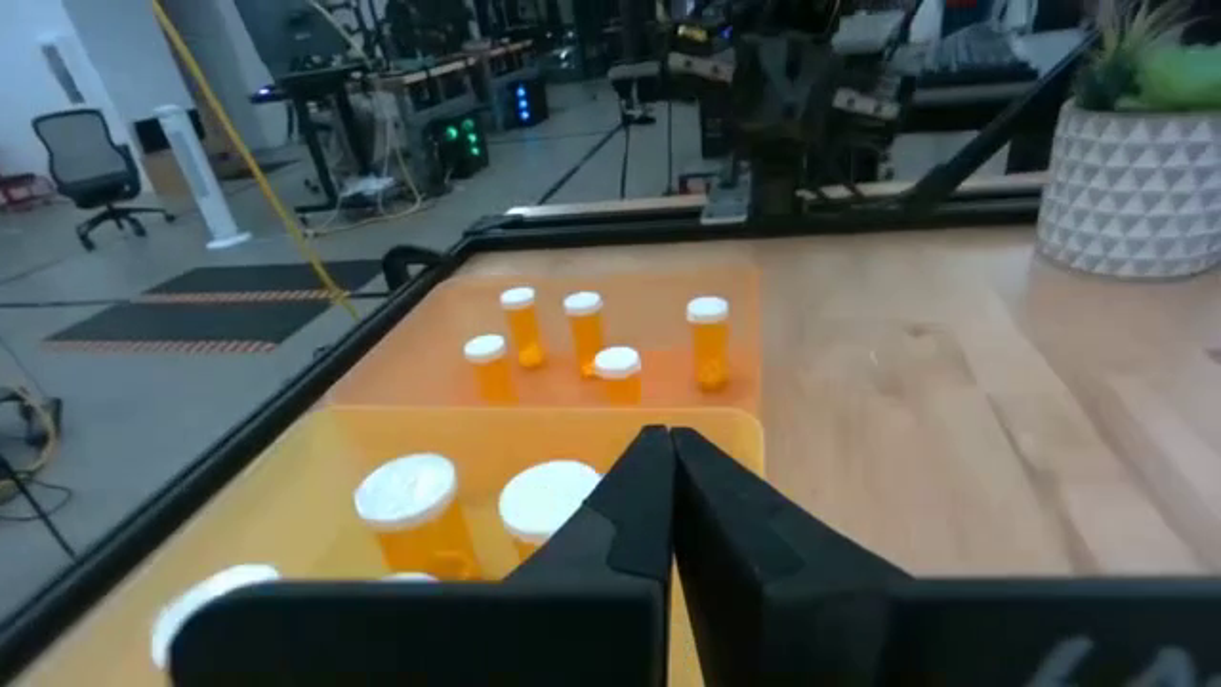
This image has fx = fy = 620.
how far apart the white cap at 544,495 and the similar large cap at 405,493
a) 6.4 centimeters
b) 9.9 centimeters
a) 6.4 centimeters
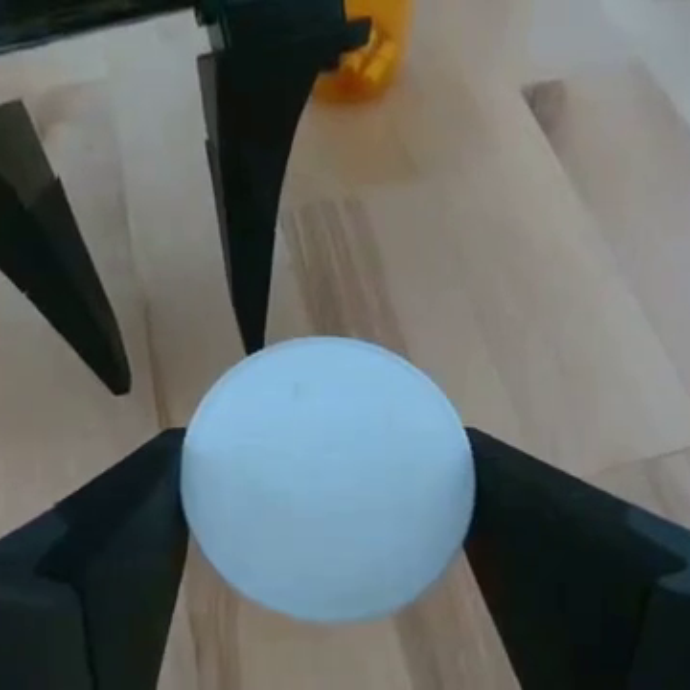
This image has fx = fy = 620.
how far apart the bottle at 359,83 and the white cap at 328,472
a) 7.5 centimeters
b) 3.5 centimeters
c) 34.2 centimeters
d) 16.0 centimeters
d) 16.0 centimeters
